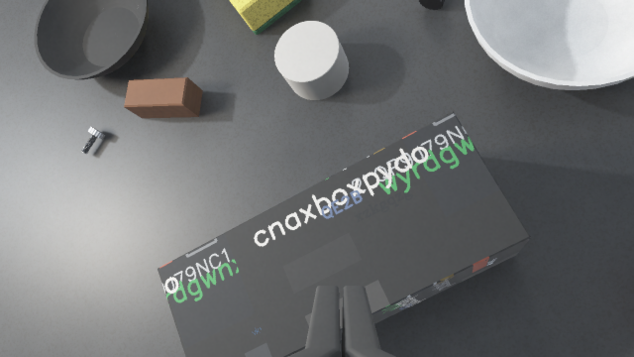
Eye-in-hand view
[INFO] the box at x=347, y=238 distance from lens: 29cm
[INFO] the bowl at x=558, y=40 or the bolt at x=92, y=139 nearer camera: The bowl
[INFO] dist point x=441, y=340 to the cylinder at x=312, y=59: 22cm
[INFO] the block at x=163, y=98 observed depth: 42cm
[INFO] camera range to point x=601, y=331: 32cm
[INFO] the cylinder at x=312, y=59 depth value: 39cm
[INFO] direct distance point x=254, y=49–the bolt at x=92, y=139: 17cm
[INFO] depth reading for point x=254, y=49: 44cm
